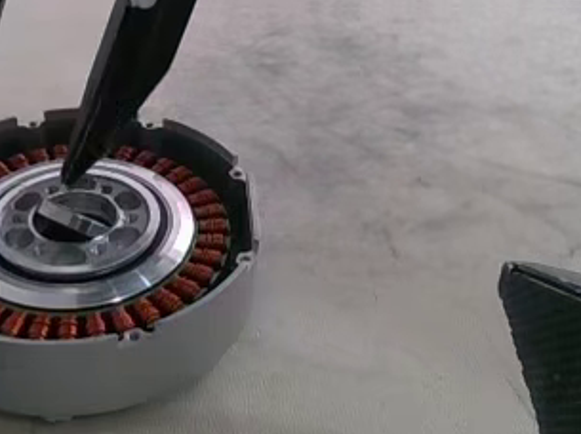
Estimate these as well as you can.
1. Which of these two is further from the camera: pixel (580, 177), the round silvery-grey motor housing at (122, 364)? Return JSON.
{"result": "pixel (580, 177)"}
